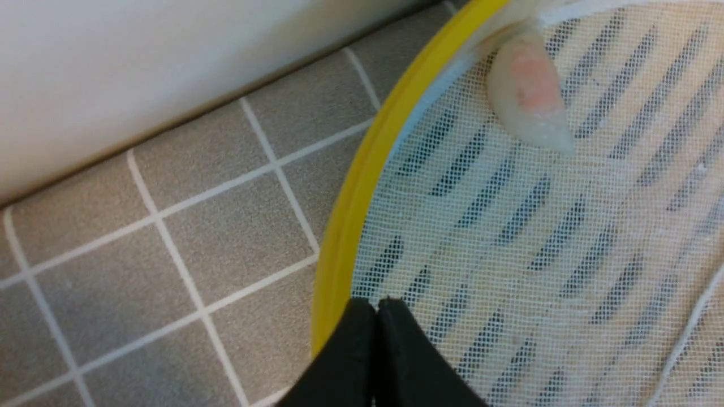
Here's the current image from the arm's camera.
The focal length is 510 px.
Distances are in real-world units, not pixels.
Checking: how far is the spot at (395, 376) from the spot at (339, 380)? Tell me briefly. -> 0.009 m or so.
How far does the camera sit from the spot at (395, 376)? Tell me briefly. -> 0.083 m from the camera.
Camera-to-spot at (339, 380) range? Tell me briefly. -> 0.080 m, roughly.
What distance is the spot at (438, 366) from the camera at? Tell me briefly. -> Close to 0.086 m.
